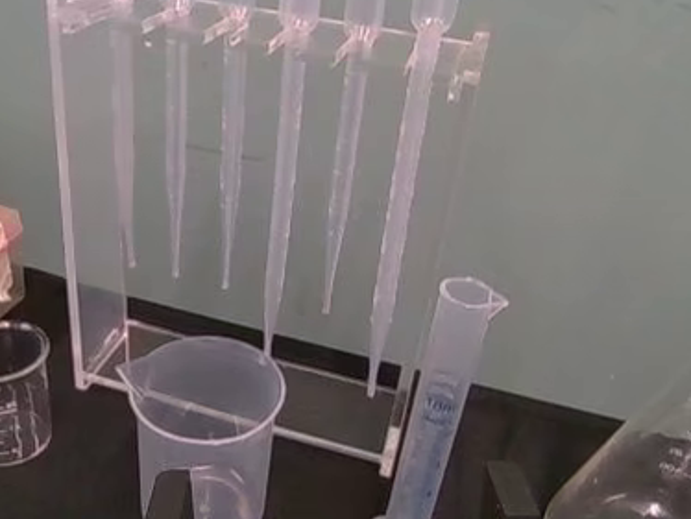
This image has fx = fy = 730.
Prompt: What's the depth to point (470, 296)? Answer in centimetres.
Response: 22.0 centimetres from the camera.

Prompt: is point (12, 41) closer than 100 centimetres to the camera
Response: yes

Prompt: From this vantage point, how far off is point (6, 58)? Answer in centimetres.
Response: Close to 64.8 centimetres.

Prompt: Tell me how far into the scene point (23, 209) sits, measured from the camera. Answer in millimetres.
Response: 735 millimetres.

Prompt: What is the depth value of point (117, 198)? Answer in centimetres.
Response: Roughly 31.8 centimetres.

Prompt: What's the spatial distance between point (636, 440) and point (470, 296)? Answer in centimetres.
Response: Somewhere around 11.3 centimetres.

